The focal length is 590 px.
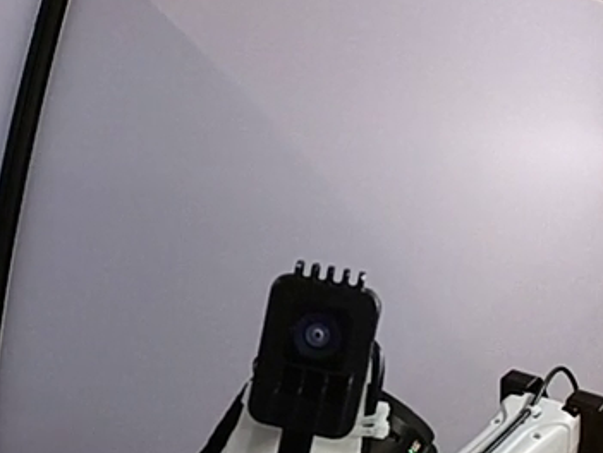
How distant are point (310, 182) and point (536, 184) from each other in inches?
11.91

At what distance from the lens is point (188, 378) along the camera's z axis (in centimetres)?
76.6

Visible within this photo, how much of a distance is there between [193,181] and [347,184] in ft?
0.67

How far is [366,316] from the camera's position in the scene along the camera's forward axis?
18.4cm

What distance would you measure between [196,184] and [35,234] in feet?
0.84

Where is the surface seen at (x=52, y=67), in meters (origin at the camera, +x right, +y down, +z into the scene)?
(-0.365, -0.242, 0.803)

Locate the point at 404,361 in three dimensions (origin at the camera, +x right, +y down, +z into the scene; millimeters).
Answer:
(136, 172, 745)

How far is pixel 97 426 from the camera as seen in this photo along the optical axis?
0.77 m

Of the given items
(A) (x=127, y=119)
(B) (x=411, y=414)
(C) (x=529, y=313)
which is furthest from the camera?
(A) (x=127, y=119)

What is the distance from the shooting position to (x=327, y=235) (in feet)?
2.50

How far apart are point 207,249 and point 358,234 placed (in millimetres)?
199

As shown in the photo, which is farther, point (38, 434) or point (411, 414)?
point (38, 434)

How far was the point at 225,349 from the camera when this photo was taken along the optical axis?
30.07 inches

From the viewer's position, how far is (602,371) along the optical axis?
0.72 meters

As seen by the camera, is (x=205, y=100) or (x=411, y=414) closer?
(x=411, y=414)

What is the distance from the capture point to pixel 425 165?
0.75 meters

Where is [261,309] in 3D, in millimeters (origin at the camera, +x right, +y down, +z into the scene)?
(-51, 108, 762)

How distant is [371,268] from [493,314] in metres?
0.17

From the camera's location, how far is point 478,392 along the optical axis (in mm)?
736

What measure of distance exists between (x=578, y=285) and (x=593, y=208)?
0.10 m

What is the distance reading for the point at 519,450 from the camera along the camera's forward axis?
14.16 inches

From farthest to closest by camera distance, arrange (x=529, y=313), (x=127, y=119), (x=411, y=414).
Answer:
(x=127, y=119), (x=529, y=313), (x=411, y=414)
